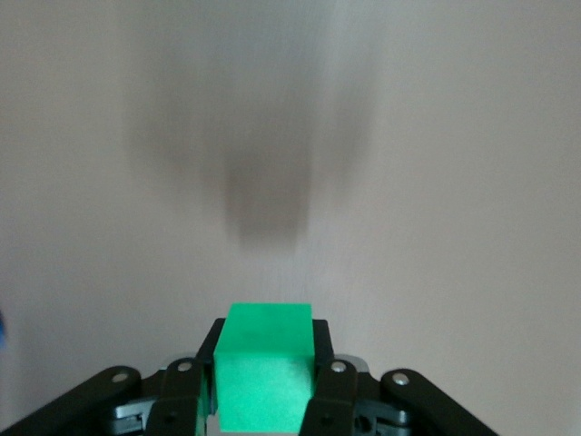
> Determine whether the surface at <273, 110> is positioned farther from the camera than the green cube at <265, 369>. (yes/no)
Yes
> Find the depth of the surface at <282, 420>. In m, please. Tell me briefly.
The surface at <282, 420> appears at a camera distance of 0.121 m.
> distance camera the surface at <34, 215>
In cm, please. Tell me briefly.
The surface at <34, 215> appears at a camera distance of 21.3 cm.
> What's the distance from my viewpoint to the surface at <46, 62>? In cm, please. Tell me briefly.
The camera is separated from the surface at <46, 62> by 19.1 cm.
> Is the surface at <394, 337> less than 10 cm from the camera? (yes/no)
No
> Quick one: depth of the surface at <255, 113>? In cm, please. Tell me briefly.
Measured from the camera, the surface at <255, 113> is 19.7 cm away.
